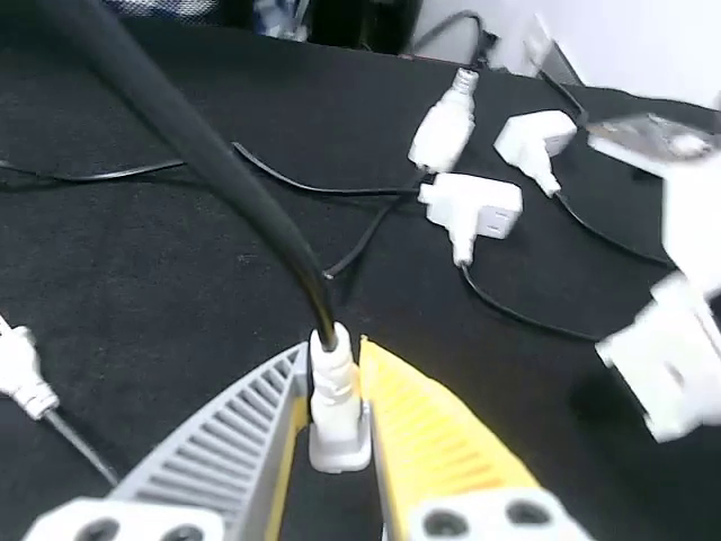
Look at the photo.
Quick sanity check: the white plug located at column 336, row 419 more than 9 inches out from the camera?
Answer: no
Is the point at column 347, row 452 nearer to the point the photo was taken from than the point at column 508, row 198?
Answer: yes
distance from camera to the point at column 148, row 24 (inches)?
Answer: 15.6 inches
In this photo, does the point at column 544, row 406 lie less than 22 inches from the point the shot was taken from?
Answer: yes
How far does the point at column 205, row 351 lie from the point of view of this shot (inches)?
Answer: 9.3 inches
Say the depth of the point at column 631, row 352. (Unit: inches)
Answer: 7.4 inches
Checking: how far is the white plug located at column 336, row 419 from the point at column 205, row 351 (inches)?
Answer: 5.2 inches
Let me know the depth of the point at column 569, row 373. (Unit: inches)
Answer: 10.5 inches
